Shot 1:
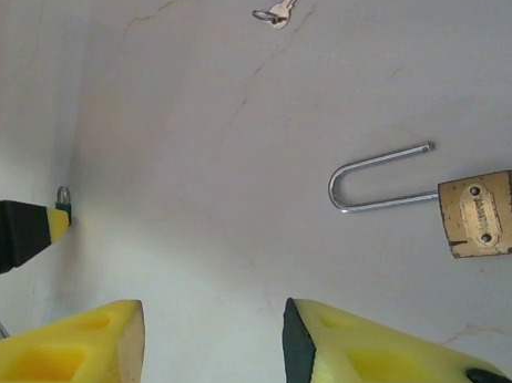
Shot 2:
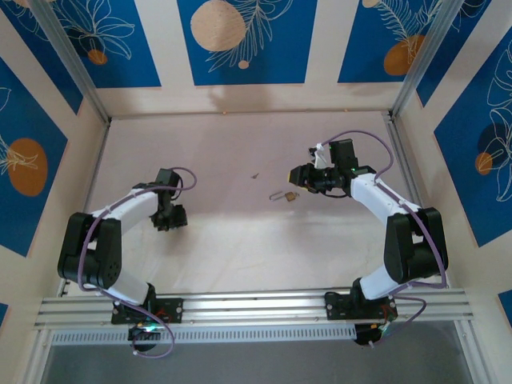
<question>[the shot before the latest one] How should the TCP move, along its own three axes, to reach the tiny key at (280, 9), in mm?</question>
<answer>right by 37mm, up by 41mm, forward by 191mm</answer>
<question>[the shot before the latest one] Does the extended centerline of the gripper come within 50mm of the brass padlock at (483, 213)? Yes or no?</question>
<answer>no</answer>
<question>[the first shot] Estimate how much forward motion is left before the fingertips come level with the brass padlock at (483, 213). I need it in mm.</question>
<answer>65mm</answer>
